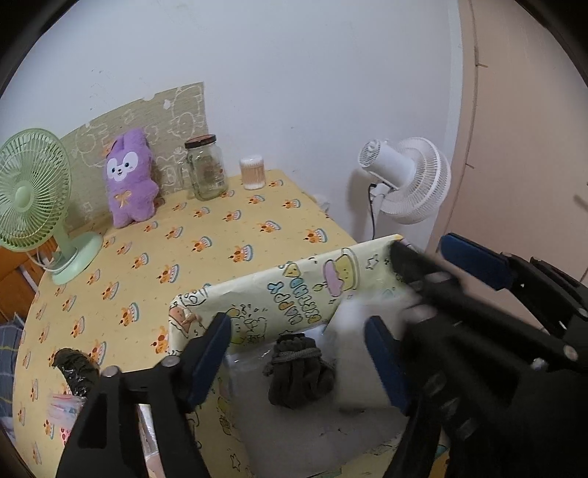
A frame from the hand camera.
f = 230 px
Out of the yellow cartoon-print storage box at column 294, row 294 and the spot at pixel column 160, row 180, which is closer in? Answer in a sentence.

Looking at the yellow cartoon-print storage box at column 294, row 294 and the spot at pixel column 160, row 180, the camera sits closer to the yellow cartoon-print storage box at column 294, row 294.

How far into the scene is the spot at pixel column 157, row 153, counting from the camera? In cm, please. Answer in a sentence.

The z-distance from the camera to the spot at pixel column 157, row 153 is 44.7 centimeters.

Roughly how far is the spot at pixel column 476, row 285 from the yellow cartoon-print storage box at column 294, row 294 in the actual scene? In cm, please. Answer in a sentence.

Between the spot at pixel column 476, row 285 and the yellow cartoon-print storage box at column 294, row 294, the distance is 120.8 centimeters.

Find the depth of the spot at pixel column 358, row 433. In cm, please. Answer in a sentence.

Along the camera's viewing axis, the spot at pixel column 358, row 433 is 13.9 centimeters out.

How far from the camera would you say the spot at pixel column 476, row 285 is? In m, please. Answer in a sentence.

In camera coordinates, the spot at pixel column 476, row 285 has a depth of 0.910 meters.

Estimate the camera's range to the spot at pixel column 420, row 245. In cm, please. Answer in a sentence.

The distance between the lens and the spot at pixel column 420, row 245 is 117.8 centimeters.

